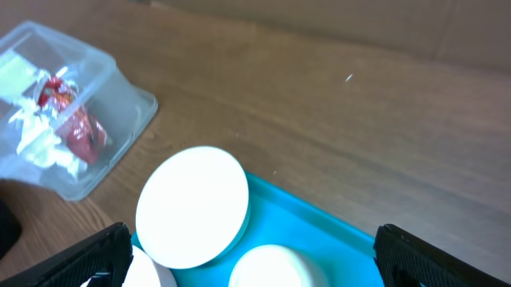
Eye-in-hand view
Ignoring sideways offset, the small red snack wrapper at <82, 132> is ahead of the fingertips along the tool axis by 8.5 in.
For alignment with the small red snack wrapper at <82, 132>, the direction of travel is left.
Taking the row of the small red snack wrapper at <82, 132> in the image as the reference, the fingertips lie below it.
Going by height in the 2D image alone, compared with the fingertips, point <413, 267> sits lower.
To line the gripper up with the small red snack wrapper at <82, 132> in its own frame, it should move 8.2 in left and 1.9 in down.
